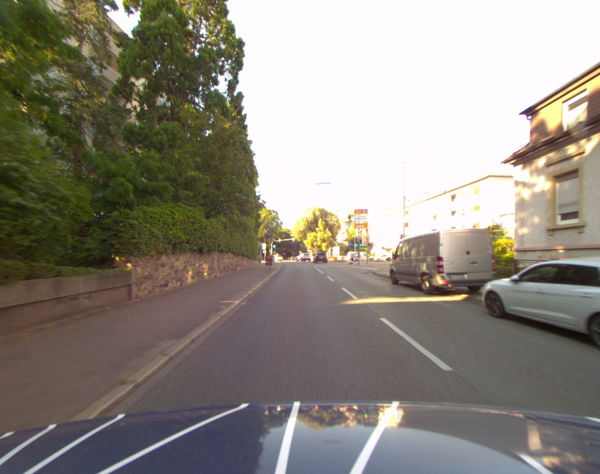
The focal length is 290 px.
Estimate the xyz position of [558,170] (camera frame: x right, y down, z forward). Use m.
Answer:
(10.06, -2.57, 11.73)

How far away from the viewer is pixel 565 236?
1130 centimetres

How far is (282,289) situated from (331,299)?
149 inches

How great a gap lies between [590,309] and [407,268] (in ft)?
26.0

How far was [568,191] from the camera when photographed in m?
11.4

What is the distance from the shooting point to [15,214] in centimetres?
454

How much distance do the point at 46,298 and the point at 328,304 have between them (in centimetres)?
687

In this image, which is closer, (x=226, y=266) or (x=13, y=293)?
(x=13, y=293)

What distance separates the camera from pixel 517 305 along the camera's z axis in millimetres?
6220

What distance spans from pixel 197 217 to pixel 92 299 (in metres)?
6.63

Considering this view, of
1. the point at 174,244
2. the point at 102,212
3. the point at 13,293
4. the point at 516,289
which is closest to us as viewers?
the point at 13,293

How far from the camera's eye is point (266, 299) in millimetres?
10587

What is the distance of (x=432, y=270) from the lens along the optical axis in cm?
1025

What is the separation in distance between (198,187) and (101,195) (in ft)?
16.9

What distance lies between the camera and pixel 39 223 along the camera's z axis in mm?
5259

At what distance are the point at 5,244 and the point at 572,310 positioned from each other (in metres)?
9.46

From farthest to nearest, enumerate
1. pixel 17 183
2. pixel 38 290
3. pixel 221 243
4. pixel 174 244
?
pixel 221 243 > pixel 174 244 > pixel 38 290 > pixel 17 183

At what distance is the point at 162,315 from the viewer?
24.1ft

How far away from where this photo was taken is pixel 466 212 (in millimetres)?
47108

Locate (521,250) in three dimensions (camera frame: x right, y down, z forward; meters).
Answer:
(9.98, 0.65, 13.29)

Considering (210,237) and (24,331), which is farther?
(210,237)

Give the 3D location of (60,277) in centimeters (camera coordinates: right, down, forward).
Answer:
(-500, 85, 599)

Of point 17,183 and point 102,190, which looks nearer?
point 17,183
